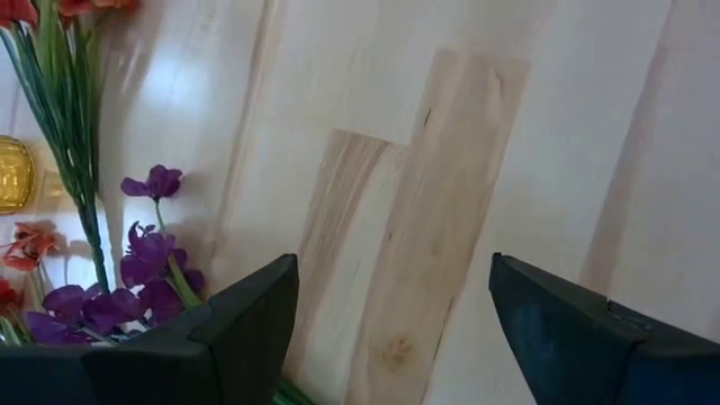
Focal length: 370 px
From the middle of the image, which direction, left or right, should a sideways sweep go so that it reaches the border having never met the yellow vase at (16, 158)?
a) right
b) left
a)
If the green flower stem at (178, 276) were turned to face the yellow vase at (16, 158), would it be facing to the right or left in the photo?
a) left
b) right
a)
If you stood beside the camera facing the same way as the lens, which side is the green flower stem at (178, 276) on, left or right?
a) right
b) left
b)
